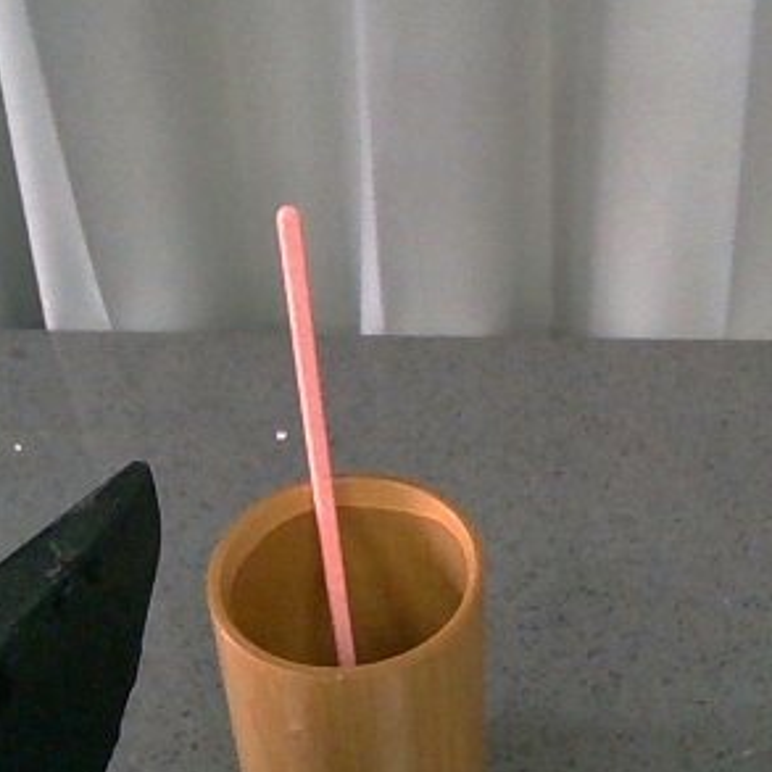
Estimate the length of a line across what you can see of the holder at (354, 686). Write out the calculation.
Actual size ≈ 7.5 cm
Edges: (222, 675), (483, 675)
Size in the image = 483 - 222 = 261 px
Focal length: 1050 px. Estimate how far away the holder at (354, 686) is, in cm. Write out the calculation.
Distance = focal length * actual size / size in the image = 1050 * 7.5 / 261 = 30.2 cm
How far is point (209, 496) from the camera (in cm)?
52.7
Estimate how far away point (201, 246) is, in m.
0.641
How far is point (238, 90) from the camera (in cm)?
60.3
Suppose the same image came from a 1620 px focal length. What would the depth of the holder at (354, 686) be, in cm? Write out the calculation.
Distance = focal length * actual size / size in the image = 1620 * 7.5 / 261 = 46.6 cm
